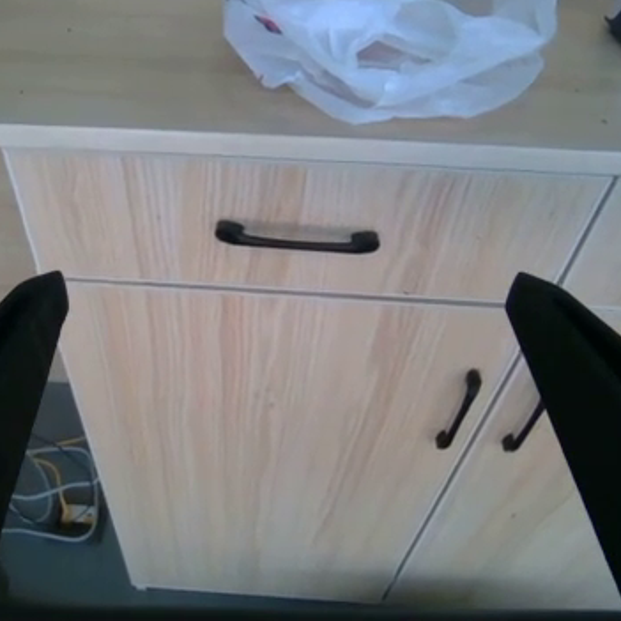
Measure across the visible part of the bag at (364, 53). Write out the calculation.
Real size: about 21.1 cm
Endpoints: (239, 53), (536, 53)
Apparent size = 536 - 239 = 297 px
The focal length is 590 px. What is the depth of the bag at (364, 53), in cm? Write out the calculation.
Depth = focal length * real size / apparent size = 590 * 21.1 / 297 = 41.9 cm
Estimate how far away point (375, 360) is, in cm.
57.0
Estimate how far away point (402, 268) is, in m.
0.486
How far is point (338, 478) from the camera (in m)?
0.731
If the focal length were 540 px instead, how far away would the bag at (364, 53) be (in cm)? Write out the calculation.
Depth = focal length * real size / apparent size = 540 * 21.1 / 297 = 38.4 cm
